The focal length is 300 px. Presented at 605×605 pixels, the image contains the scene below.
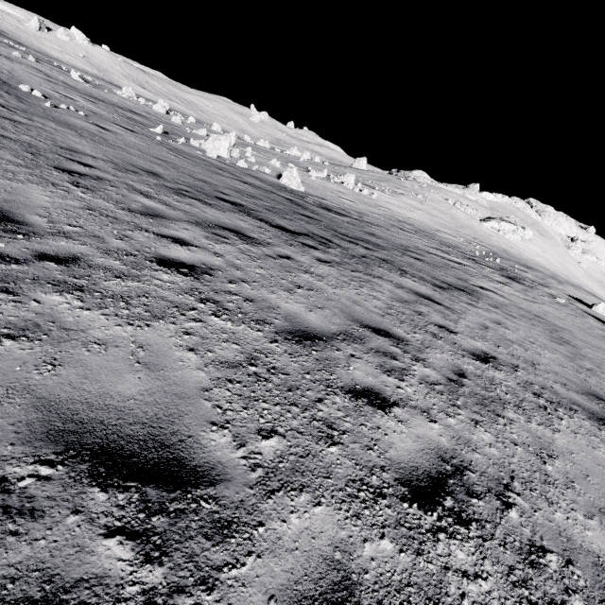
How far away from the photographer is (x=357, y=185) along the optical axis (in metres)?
36.7

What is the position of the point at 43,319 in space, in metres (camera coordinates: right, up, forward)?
(-2.25, -0.15, 2.62)

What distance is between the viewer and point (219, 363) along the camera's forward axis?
2988 millimetres

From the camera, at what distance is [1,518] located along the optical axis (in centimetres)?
146

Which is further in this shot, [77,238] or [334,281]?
[334,281]

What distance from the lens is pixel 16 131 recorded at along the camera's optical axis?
7344 millimetres

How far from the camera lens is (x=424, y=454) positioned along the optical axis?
2.97m

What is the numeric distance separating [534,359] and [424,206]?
40919mm

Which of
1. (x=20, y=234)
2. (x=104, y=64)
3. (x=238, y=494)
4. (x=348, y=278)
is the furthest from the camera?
(x=104, y=64)

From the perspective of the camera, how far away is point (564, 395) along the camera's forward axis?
233 inches

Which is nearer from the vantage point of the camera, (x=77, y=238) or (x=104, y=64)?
(x=77, y=238)

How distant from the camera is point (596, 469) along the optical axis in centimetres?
395

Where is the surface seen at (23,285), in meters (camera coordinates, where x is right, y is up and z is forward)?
(-2.67, 0.16, 2.89)

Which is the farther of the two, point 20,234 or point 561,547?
point 20,234

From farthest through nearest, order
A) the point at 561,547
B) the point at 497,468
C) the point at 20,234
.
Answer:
the point at 20,234, the point at 497,468, the point at 561,547

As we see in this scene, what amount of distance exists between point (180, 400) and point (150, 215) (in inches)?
184

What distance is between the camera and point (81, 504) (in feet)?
5.34

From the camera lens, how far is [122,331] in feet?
9.40

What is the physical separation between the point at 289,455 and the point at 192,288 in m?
2.56

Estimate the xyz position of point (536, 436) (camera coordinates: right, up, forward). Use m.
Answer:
(3.18, -1.82, 4.11)

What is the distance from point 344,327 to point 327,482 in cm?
271

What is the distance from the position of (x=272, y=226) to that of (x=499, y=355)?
6617 millimetres

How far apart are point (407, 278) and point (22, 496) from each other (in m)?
9.78
